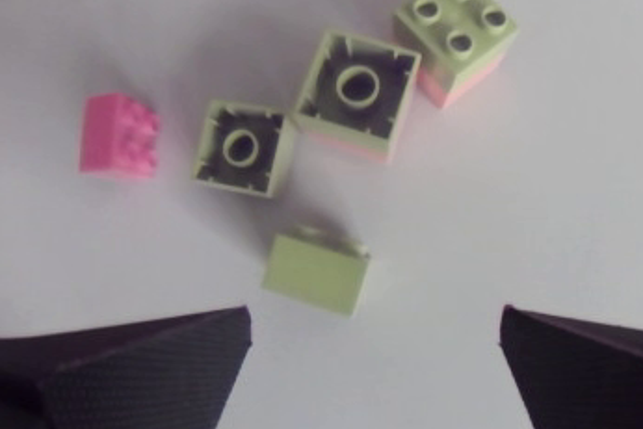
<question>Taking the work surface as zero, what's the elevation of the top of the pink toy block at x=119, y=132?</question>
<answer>3.1cm</answer>
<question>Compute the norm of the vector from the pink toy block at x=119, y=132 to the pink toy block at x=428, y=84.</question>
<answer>12.1cm</answer>
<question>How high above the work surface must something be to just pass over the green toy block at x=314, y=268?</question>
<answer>3.1cm</answer>
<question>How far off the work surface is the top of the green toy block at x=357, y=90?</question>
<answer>4.1cm</answer>
